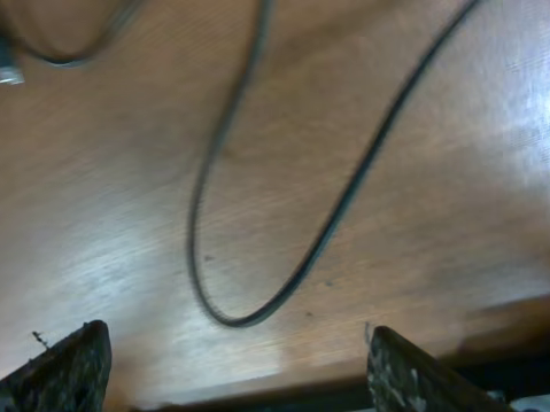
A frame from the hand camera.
Query: How far away from the viewer does the surface at x=285, y=16 sit?
a. 68.9 centimeters
b. 16.2 centimeters
c. 33.4 centimeters
Result: b.
Query: depth of the surface at x=121, y=90
a. 18.5 centimeters
b. 28.9 centimeters
Result: a.
Query: So how far away from us is the surface at x=525, y=83 in this picture?
a. 16.5 centimeters
b. 28.7 centimeters
c. 9.4 centimeters
d. 5.4 centimeters
Result: a.
Query: Guess how far the surface at x=48, y=304 is from the lens.
a. 27.1 centimeters
b. 17.9 centimeters
Result: a.
Query: how far apart the surface at x=121, y=90 and the surface at x=525, y=83
a. 18.5 centimeters
b. 54.6 centimeters
c. 31.8 centimeters
Result: a.
Query: Tell me by how much the surface at x=424, y=194 is farther from the camera than the surface at x=339, y=31.
a. 1.7 centimeters
b. 0.9 centimeters
c. 3.1 centimeters
d. 5.9 centimeters
Result: c.
Query: If I'm looking through this camera, how far away is the surface at x=98, y=253?
a. 14.9 centimeters
b. 24.0 centimeters
c. 9.3 centimeters
d. 5.8 centimeters
Result: b.
Query: how far is it the surface at x=48, y=304 to the surface at x=98, y=253
a. 1.1 centimeters
b. 7.8 centimeters
c. 2.1 centimeters
d. 4.1 centimeters
Result: b.
